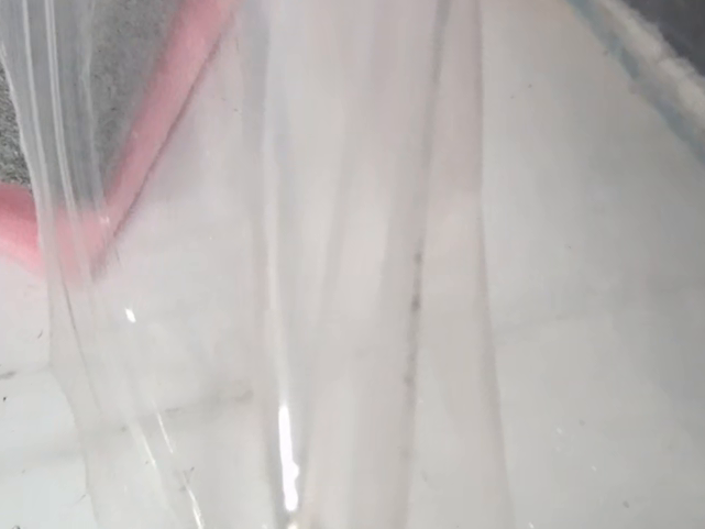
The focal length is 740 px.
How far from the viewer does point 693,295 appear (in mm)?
213

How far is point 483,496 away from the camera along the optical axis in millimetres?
213

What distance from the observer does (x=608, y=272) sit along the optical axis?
0.729 feet

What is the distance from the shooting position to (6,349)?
0.285 m

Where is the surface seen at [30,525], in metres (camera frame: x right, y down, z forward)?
(-0.111, 0.083, 0.257)

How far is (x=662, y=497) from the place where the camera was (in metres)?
0.199

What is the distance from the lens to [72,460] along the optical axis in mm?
260

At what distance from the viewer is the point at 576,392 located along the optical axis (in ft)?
0.703

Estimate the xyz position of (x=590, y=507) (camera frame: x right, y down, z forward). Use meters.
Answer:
(0.065, 0.061, 0.204)

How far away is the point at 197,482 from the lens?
0.796 feet

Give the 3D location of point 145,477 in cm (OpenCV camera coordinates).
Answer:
(-6.9, 6.6, 24.9)

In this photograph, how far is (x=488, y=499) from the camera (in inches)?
8.36
